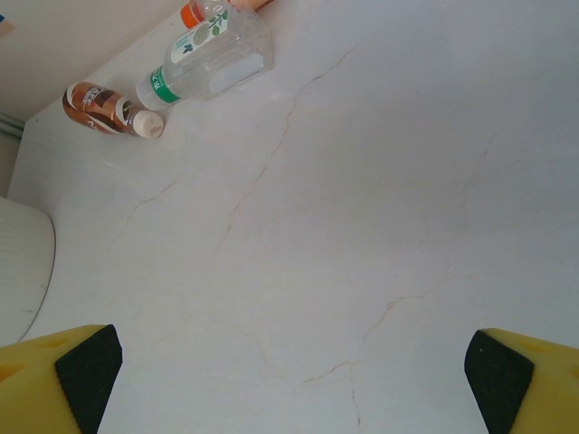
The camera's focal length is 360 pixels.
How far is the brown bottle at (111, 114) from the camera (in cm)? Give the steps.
Physical size ~ 5.4 cm
Opposite edges: (105, 133), (120, 93)
Size in the image = sqrt((120 - 105)**2 + (133 - 93)**2) = 43 px
Depth = focal length * physical size / size in the image = 360 * 5.4 / 43 = 45.2 cm
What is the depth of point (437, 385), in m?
0.207
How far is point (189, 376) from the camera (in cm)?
30.9
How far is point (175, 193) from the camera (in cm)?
39.1
